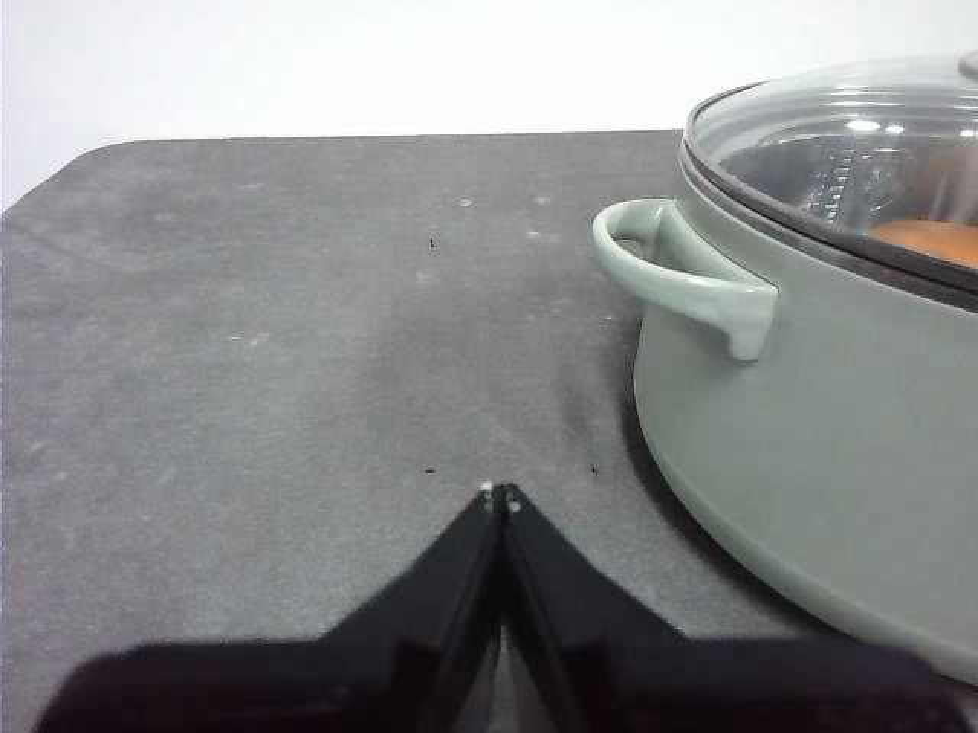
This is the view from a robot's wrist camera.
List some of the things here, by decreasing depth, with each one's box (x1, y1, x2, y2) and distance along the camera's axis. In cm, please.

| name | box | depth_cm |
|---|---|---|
| glass lid | [685, 52, 978, 290] | 31.5 |
| green pot | [594, 60, 978, 683] | 19.6 |

